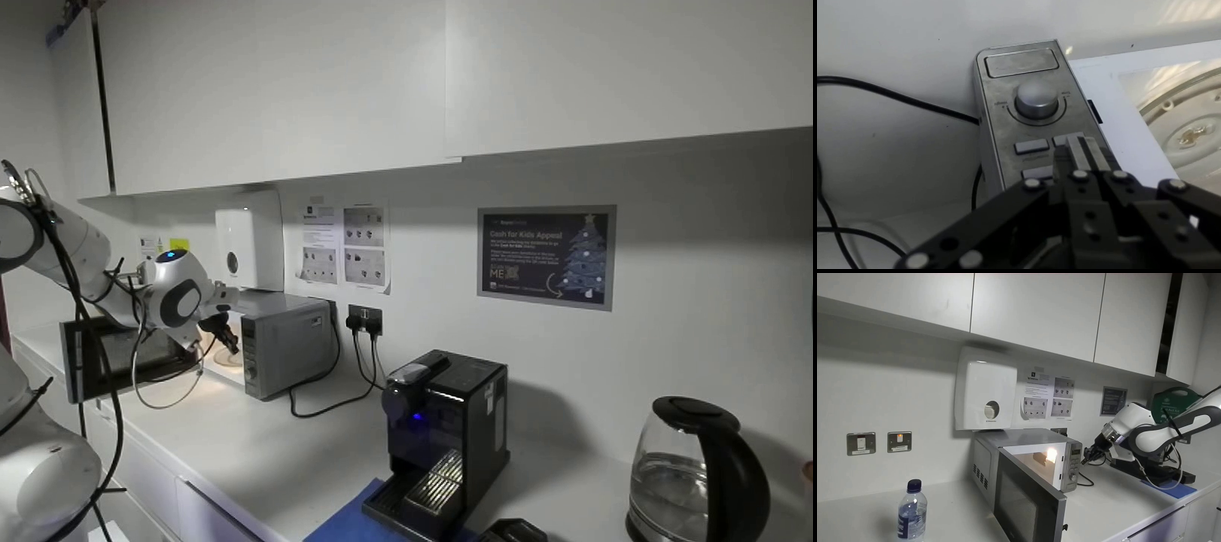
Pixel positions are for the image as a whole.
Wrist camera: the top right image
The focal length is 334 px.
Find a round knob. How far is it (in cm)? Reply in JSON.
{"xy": [1036, 98], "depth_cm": 24.2}
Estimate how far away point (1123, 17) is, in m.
0.323
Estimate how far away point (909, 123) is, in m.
0.367
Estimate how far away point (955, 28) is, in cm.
29.0
